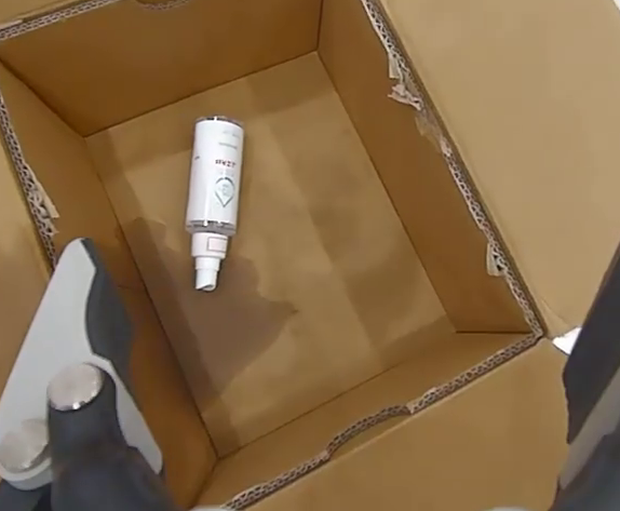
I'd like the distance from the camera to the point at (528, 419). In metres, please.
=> 0.292 metres
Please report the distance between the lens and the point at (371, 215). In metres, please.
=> 0.448 metres
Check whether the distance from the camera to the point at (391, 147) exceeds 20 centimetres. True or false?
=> true
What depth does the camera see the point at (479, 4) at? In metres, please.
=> 0.285 metres
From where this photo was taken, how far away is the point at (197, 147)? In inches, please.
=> 16.5 inches
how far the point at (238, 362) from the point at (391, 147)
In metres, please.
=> 0.205 metres
